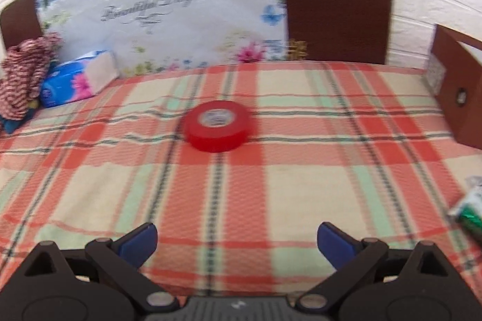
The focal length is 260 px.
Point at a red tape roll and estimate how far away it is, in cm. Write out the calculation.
Position in the image: (216, 130)
Opposite edges: (182, 132), (251, 120)
Apparent span = √((251 − 182)² + (132 − 120)²) = 70 px
Real span ≈ 7.2 cm
Depth = focal length × real span ÷ apparent span = 260 × 7.2 ÷ 70 = 26.7 cm
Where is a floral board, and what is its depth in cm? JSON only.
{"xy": [159, 10], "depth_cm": 37.8}
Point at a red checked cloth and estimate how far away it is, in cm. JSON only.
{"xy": [21, 79], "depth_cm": 31.3}
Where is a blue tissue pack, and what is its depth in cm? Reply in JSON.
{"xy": [76, 79], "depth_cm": 36.2}
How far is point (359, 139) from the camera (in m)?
0.26
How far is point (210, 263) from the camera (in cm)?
16.6
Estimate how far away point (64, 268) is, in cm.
6.5
